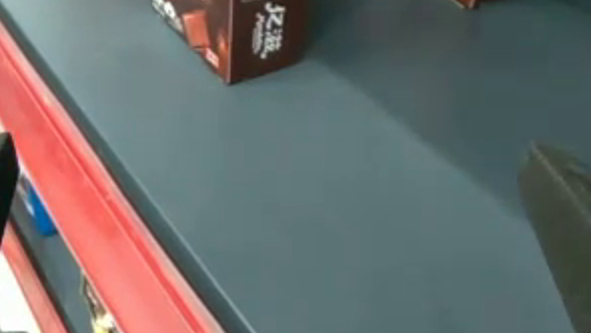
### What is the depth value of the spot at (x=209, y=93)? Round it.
34 cm

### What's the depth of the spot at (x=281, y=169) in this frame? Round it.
30 cm

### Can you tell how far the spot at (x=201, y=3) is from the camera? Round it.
34 cm

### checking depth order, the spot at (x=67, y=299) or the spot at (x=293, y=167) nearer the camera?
the spot at (x=293, y=167)

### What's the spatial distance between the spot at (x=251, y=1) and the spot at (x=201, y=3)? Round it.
3 cm

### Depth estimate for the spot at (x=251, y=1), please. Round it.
33 cm

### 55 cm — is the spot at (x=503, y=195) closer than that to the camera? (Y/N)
Y

